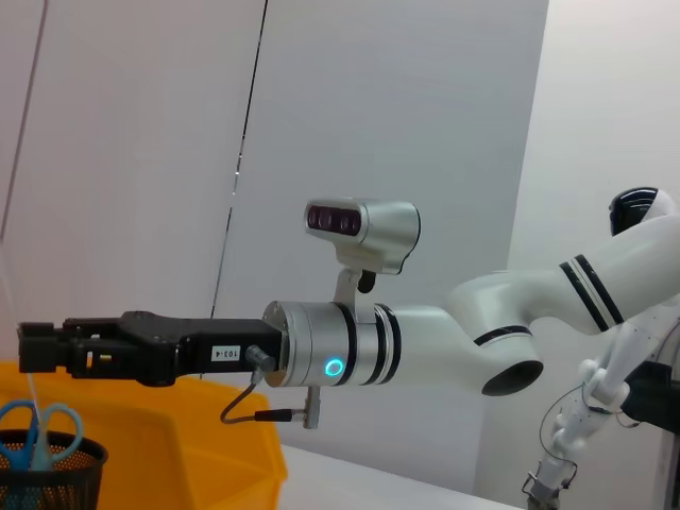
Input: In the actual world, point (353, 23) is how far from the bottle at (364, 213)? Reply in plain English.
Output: This photo doesn't show any bottle.
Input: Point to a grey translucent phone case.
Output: I don't see a grey translucent phone case.
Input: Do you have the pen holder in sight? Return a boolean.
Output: true
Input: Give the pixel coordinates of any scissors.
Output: (37, 426)
